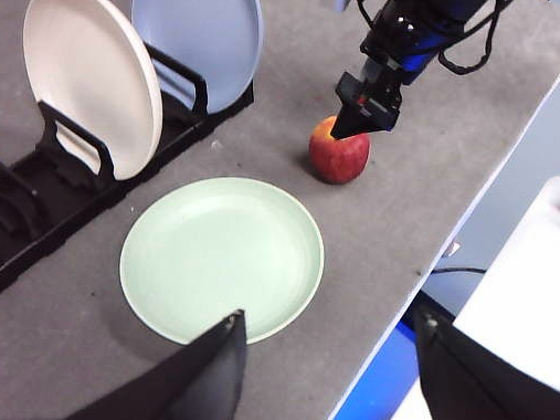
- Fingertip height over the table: 34.4 centimeters
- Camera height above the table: 47.0 centimeters
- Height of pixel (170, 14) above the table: 8.7 centimeters
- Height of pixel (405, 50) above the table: 19.1 centimeters
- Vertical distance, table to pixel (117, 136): 5.2 centimeters
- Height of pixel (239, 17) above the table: 11.1 centimeters
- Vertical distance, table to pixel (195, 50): 6.5 centimeters
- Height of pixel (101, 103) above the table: 7.1 centimeters
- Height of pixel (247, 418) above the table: 0.0 centimeters
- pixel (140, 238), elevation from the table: 2.2 centimeters
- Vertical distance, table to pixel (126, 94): 9.7 centimeters
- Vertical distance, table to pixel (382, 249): 0.0 centimeters
